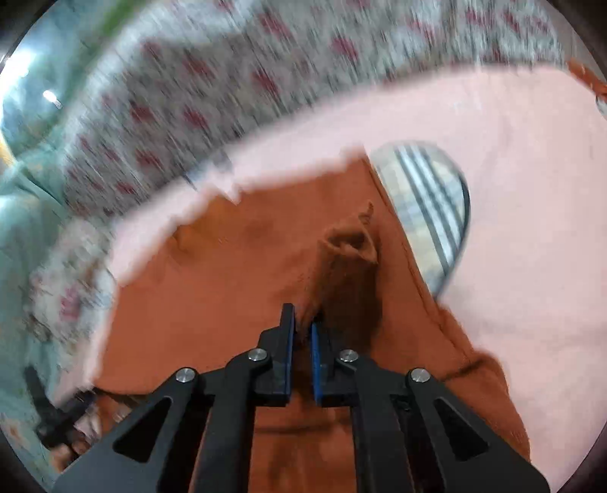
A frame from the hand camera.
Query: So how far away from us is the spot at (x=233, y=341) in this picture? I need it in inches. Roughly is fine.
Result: Somewhere near 8 in.
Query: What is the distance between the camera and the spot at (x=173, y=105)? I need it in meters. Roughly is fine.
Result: It's roughly 0.35 m from the lens.
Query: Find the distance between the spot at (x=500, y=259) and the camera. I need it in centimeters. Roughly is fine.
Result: Its depth is about 13 cm.
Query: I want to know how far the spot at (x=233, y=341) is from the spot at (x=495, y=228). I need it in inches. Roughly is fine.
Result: Just about 10 in.
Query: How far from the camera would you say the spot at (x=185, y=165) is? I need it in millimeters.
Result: Roughly 462 mm.
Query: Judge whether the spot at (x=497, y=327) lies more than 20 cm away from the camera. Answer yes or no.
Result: No
